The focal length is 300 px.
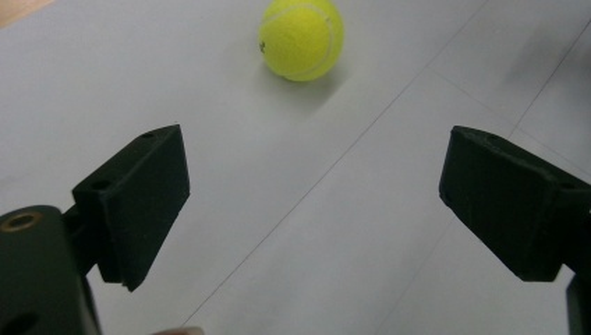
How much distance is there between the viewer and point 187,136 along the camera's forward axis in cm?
23.0

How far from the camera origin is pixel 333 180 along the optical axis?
225mm

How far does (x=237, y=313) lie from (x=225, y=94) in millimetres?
165

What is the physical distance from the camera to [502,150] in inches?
3.01

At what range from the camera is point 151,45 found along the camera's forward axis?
0.26m

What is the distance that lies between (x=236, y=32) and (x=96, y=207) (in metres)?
0.25

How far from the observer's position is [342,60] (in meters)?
0.27

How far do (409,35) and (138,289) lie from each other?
31.2cm

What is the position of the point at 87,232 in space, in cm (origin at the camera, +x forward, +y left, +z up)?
(6.6, 4.5, -1.4)

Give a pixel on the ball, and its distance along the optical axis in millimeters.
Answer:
(300,38), 209 millimeters

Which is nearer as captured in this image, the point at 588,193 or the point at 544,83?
the point at 588,193

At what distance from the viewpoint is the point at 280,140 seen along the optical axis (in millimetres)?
235

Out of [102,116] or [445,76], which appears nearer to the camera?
[102,116]

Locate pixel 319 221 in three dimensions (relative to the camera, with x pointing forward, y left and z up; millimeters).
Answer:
(211, -18, -38)

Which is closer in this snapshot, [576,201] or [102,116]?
[576,201]

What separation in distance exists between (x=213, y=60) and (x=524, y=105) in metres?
0.28

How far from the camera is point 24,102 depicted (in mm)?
231

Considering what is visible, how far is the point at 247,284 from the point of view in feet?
0.62
